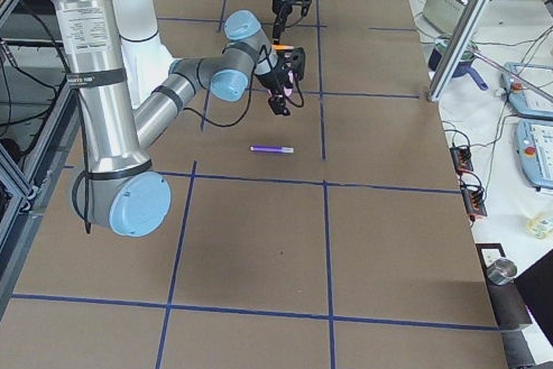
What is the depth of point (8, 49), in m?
1.88
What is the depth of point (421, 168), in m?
1.27
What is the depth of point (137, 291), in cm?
104.7
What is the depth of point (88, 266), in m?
1.09
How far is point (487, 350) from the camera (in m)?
0.96
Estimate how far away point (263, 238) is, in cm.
113.3
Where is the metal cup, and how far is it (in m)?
(500, 270), 1.091 m
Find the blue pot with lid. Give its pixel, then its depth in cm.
(464, 67), 161.0 cm
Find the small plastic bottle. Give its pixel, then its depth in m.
(541, 224), 1.211 m
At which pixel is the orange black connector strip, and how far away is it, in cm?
(473, 196), 128.9 cm
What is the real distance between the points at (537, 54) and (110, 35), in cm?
184.4
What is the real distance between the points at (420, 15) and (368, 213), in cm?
121.7
